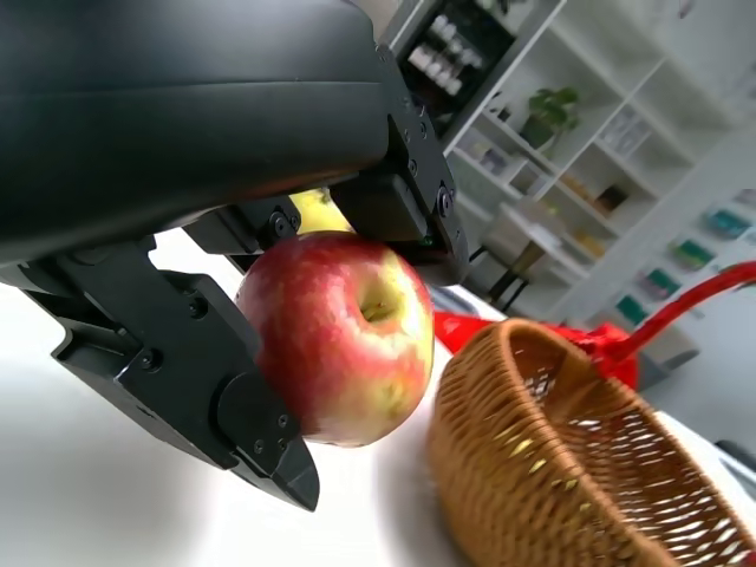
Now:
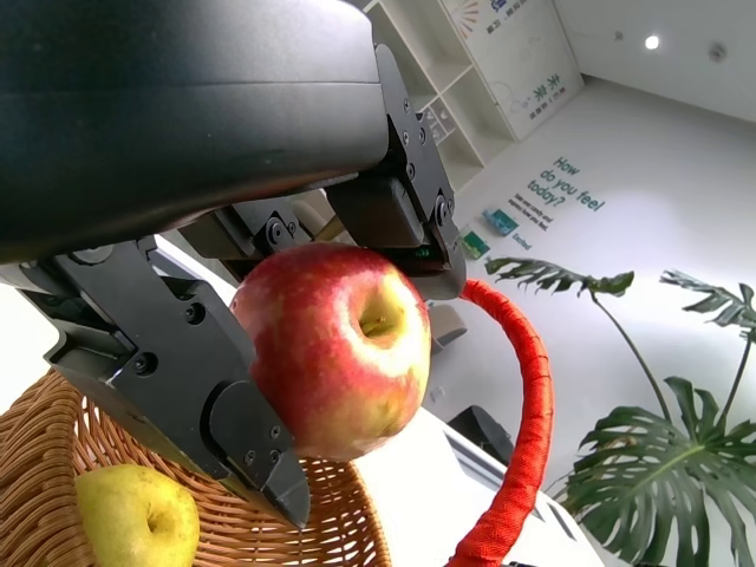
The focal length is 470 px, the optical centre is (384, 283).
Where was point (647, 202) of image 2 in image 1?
out of view
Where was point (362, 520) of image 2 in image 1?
[703, 499]
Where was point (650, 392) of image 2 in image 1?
out of view
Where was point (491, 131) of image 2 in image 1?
[698, 124]
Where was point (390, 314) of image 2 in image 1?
moved
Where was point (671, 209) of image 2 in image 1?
out of view
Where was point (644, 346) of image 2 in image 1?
out of view
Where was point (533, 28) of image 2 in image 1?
out of view
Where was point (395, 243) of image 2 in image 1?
moved
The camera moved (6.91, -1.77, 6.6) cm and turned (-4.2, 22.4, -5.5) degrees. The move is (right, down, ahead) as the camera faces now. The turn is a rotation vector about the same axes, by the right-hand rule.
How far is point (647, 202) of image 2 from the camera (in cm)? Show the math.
Same point in image 1: out of view, so can't triangulate
Depth by eye ~ 281.4 cm
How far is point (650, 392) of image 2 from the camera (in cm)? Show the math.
Same point in image 1: out of view, so can't triangulate
Depth by eye ~ 228.6 cm
